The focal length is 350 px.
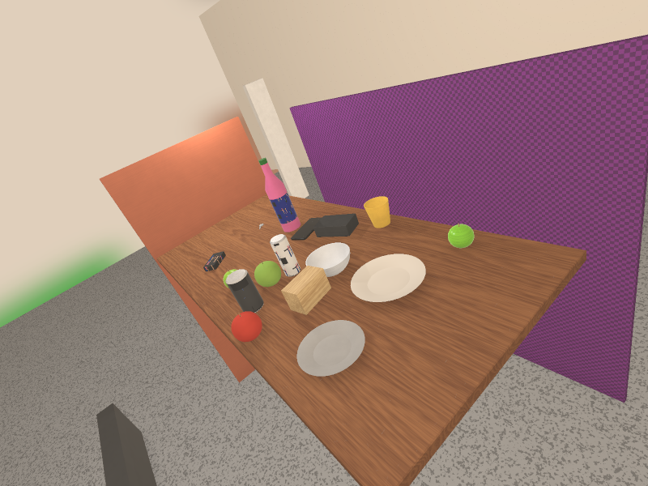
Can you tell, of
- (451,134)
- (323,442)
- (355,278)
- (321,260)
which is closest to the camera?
(323,442)

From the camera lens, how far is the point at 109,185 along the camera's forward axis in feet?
5.02

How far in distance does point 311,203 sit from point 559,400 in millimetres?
1310

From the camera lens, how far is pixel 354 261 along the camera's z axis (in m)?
1.08

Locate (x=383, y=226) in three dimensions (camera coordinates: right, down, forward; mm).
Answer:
(202, -56, 1195)

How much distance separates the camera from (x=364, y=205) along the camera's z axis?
120.1cm

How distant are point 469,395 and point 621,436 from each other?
1126 millimetres

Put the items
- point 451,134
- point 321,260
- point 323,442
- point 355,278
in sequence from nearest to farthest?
1. point 323,442
2. point 355,278
3. point 321,260
4. point 451,134

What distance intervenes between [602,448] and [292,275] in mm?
1253

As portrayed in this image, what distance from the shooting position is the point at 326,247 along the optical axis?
1114 mm

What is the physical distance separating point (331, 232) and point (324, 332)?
19.06 inches

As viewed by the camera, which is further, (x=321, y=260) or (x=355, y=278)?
(x=321, y=260)

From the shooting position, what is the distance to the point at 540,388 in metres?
1.49

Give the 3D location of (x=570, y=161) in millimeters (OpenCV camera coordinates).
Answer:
(715, -236, 1023)

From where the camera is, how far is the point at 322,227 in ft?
4.13

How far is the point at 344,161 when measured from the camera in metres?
1.86

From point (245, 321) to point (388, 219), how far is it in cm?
58.2

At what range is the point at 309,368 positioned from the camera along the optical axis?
0.76 m

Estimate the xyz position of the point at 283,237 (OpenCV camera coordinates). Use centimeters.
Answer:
(-12.5, -1.6, 107.5)

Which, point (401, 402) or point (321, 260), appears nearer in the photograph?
point (401, 402)

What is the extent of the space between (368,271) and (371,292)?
0.09 m

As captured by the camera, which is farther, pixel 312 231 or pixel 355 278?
pixel 312 231

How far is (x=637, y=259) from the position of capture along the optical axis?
1.03 meters
